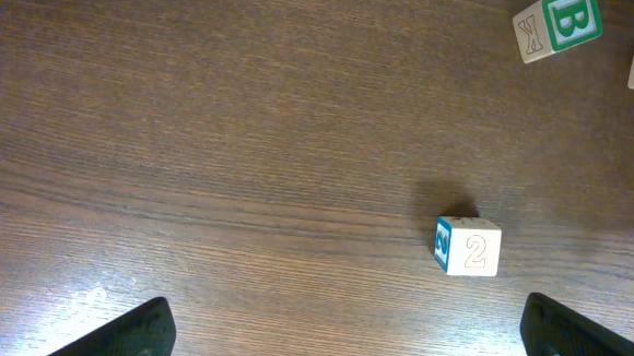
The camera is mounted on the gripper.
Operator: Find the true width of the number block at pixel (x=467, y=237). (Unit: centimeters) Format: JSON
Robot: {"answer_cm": 3.8}
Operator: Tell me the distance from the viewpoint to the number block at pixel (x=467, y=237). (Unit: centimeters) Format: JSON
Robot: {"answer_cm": 20.8}
